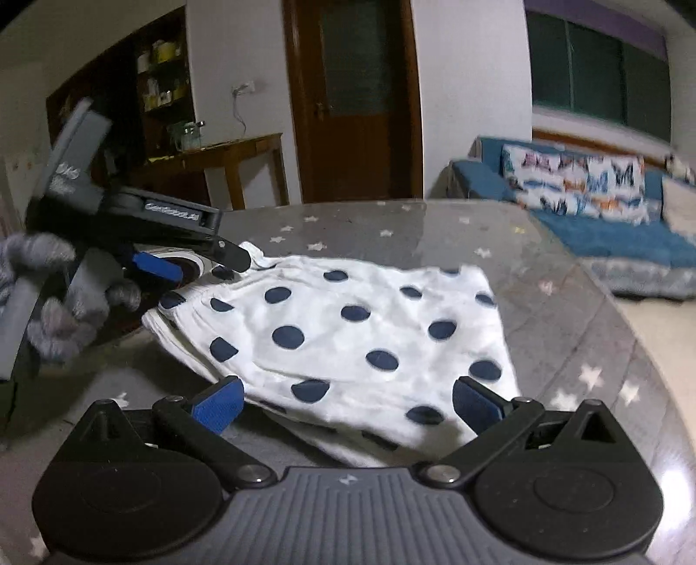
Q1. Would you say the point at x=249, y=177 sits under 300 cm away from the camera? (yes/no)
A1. yes

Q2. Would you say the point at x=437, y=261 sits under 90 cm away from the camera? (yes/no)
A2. yes

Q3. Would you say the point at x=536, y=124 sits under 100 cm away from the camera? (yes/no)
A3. no

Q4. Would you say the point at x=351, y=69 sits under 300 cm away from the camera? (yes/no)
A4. yes

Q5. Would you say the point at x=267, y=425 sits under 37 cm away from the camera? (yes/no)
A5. yes

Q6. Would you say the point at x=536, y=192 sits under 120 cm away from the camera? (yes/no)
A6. no

